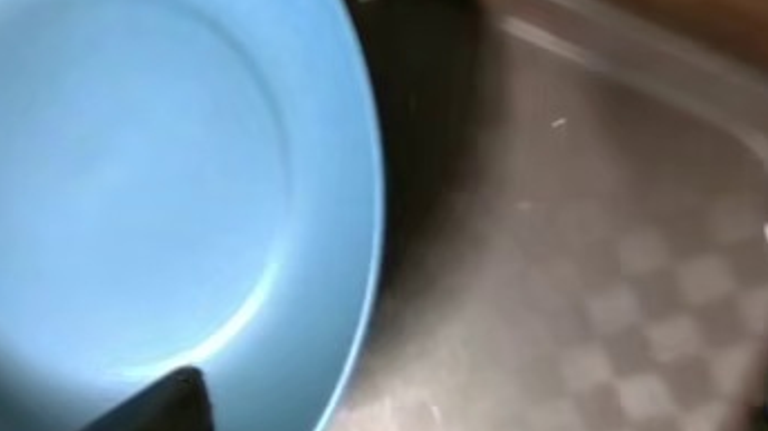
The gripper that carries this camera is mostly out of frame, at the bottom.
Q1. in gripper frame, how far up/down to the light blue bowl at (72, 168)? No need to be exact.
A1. Move 1 in down.

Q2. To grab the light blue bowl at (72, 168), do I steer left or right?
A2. Left, I think.

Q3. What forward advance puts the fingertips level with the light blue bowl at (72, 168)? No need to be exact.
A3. 5 in from the fingertips.

